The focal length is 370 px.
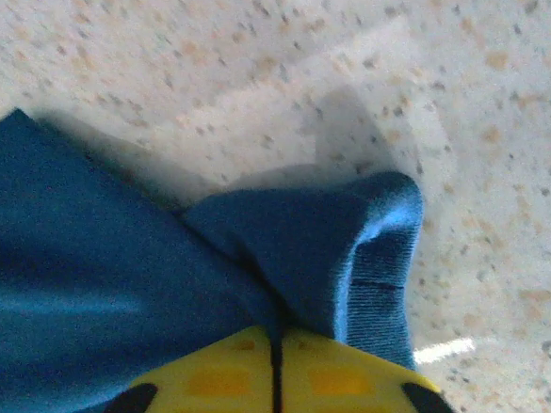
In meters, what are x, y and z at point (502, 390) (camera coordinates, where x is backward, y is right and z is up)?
(-0.103, 0.064, -0.052)

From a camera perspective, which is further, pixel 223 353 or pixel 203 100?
pixel 203 100

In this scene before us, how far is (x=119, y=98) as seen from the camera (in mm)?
106

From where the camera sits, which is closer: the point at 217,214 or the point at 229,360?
the point at 229,360

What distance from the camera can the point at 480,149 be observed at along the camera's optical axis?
3.60 inches

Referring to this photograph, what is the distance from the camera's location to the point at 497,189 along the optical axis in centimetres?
9.2

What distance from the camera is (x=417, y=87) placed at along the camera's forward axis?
0.091 meters

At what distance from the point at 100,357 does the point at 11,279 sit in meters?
0.036

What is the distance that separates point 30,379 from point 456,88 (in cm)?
15.2

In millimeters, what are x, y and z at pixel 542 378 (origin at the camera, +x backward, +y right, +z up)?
(-100, 73, -47)

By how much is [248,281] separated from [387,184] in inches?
1.68

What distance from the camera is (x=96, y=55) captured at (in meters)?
0.105

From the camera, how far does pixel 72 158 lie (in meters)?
0.104

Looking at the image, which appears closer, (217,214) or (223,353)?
(223,353)

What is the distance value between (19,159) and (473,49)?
0.126m

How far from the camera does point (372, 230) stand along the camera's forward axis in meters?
0.085

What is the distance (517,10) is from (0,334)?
17.1 cm

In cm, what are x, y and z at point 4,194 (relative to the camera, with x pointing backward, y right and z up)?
(-10.9, -8.2, 0.4)

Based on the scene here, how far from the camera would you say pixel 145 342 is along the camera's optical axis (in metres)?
0.108

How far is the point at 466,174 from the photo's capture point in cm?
9.3

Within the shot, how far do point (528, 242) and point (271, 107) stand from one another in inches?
2.95
